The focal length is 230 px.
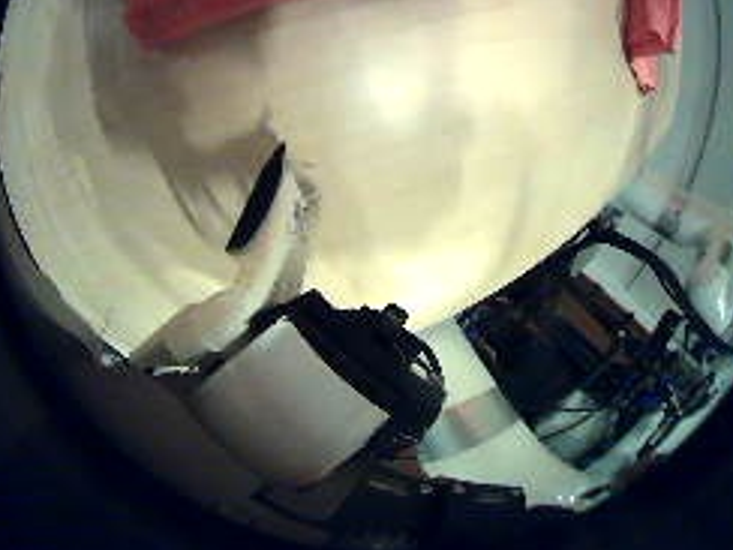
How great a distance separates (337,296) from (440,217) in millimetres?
71

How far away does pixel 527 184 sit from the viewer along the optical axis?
0.113m

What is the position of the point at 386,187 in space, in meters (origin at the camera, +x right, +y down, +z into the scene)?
(0.008, -0.034, 0.088)

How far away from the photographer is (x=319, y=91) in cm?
5.3

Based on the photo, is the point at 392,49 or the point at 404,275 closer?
the point at 392,49

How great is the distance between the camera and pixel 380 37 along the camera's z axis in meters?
0.041

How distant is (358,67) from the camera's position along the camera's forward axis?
4.9 cm

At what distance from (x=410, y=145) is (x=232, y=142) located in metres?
0.065

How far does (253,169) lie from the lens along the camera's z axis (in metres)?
0.071

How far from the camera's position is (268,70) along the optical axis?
4.5 cm

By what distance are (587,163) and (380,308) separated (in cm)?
19.6

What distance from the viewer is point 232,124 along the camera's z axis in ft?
0.186

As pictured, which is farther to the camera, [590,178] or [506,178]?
[590,178]

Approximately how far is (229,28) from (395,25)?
53mm

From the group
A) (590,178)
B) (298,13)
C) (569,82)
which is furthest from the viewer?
(590,178)

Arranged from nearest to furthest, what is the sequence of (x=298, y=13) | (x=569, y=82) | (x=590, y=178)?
(x=298, y=13)
(x=569, y=82)
(x=590, y=178)

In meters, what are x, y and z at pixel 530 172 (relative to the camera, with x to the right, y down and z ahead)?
(0.097, -0.049, 0.106)

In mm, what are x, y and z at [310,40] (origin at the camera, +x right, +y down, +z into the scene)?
(-20, -62, 40)

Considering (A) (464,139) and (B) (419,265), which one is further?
(B) (419,265)

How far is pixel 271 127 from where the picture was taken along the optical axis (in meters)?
0.060

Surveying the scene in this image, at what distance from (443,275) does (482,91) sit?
0.377 feet

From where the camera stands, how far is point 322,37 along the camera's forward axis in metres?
0.040

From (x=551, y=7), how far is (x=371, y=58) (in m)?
0.098
